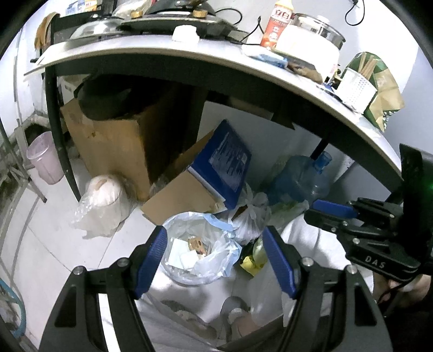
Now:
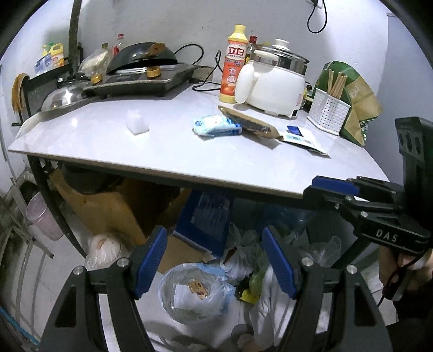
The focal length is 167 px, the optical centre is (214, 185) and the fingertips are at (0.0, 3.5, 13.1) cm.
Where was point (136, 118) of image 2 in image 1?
[188, 29]
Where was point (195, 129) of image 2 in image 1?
[246, 51]
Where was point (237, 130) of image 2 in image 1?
[283, 63]
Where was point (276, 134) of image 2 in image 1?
[317, 77]
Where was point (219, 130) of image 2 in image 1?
[267, 58]
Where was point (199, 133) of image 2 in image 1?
[250, 55]
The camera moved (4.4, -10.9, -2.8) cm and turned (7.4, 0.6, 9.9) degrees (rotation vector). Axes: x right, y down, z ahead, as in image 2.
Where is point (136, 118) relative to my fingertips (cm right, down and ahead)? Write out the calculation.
In image 1: (188, 29)
Lens distortion: too large to triangulate
Depth by eye ≈ 24.2 cm
Right of the camera ≈ -13.1 cm
Down from the camera ≈ -11.2 cm
From the fingertips = (right, down, depth) - fingertips = (-13.1, -11.2, 24.2) - (0.0, 3.5, 13.1) = (-13.1, -14.7, 11.1) cm
Is that point where the fingertips would close? no
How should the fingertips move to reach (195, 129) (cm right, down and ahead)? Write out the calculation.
In image 1: (246, 51)
Lens distortion: too large to triangulate
Depth by eye ≈ 26.3 cm
Right of the camera ≈ -3.0 cm
Down from the camera ≈ -9.2 cm
From the fingertips = (right, down, depth) - fingertips = (-3.0, -9.2, 26.3) - (0.0, 3.5, 13.1) = (-3.0, -12.7, 13.2) cm
Is that point where the fingertips would close? no
